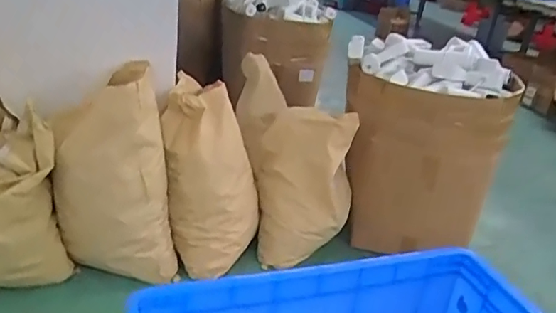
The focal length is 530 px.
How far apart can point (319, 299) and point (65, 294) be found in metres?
1.158

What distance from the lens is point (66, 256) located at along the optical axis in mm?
1661

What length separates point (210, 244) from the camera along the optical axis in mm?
1707

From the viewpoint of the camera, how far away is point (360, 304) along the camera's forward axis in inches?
30.87

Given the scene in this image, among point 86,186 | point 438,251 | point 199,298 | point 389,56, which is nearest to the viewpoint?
point 199,298

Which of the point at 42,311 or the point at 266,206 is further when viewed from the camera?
the point at 266,206

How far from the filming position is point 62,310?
1599mm

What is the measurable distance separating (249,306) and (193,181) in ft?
3.333

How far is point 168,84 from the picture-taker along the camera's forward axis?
2029mm

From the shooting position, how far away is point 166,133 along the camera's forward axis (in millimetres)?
1687

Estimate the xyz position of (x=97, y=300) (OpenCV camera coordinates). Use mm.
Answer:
(-556, 443, 1633)

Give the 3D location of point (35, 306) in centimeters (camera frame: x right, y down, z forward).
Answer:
(-72.6, 44.7, 158.7)

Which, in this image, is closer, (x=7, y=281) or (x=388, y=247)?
(x=7, y=281)

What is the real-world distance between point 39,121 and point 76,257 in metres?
0.450

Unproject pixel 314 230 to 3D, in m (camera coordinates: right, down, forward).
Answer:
(0.122, 0.248, 1.774)

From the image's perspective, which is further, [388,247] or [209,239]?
[388,247]

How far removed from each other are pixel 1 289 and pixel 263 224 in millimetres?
831

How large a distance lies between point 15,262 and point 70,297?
0.670 ft

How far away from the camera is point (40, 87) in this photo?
1692 mm

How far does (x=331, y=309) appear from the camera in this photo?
30.13 inches

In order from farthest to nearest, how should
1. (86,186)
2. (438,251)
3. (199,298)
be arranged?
(86,186) → (438,251) → (199,298)

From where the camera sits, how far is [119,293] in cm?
165.6

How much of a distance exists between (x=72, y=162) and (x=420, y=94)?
1.045 m
